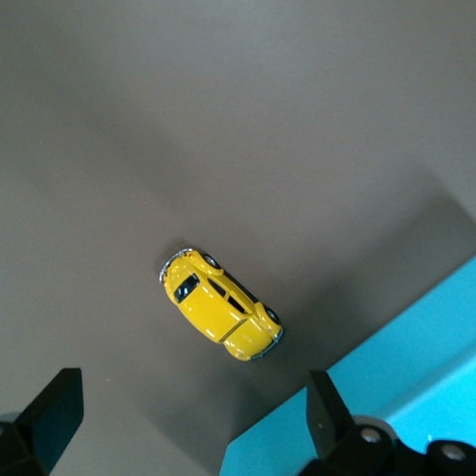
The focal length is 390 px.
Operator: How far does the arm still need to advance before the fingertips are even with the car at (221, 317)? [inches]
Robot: 5.6 inches
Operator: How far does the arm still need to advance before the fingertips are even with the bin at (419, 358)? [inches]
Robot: 3.2 inches
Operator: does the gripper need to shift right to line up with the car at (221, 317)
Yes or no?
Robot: yes
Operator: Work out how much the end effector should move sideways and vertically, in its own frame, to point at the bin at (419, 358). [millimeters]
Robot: right by 141 millimeters / down by 28 millimeters
